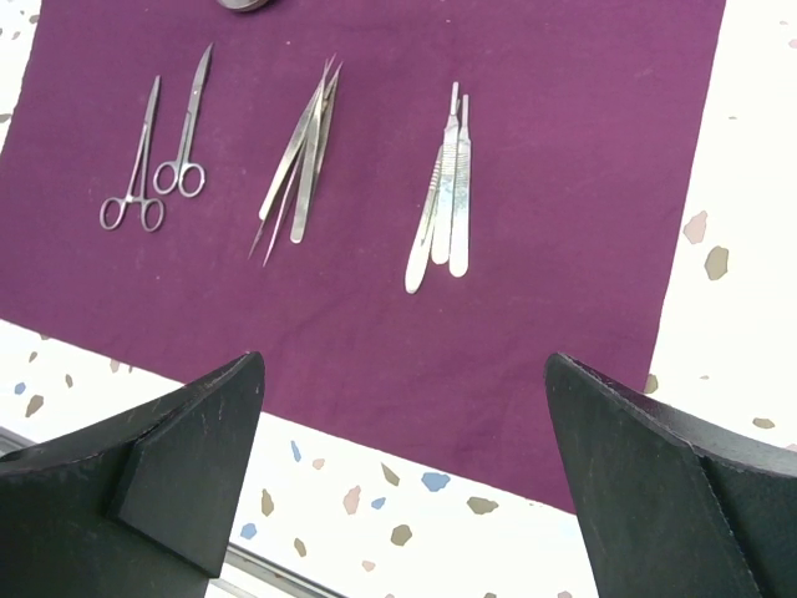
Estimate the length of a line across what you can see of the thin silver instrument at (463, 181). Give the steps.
True size ≈ 11.6 cm
Endpoints: (457, 277), (469, 109)
Apparent size = √((469 - 457)² + (277 - 109)²) = 168 px
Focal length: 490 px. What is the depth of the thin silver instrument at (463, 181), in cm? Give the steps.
Depth = focal length × true size / apparent size = 490 × 11.6 / 168 = 33.8 cm
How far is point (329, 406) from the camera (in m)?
0.34
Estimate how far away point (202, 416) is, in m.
0.10
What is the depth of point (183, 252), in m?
0.40
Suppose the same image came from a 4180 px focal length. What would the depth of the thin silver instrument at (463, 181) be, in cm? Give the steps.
Depth = focal length × true size / apparent size = 4180 × 11.6 / 168 = 288.6 cm
